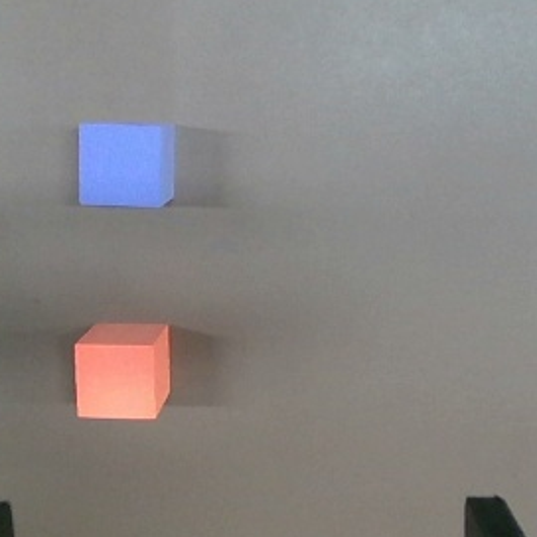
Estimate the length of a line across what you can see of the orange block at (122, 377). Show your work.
Real span ≈ 7.6 cm
Opposite edges: (122, 324), (122, 419)
Apparent span = 419 − 324 = 95 px
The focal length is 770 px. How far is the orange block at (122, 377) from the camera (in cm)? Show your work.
Distance = focal length × real span / apparent span = 770 × 7.6 / 95 = 61.6 cm
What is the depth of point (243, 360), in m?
0.65
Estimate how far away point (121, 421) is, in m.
0.66
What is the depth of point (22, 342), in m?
0.65
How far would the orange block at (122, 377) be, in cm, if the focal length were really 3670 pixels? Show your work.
Distance = focal length × real span / apparent span = 3670 × 7.6 / 95 = 293.6 cm
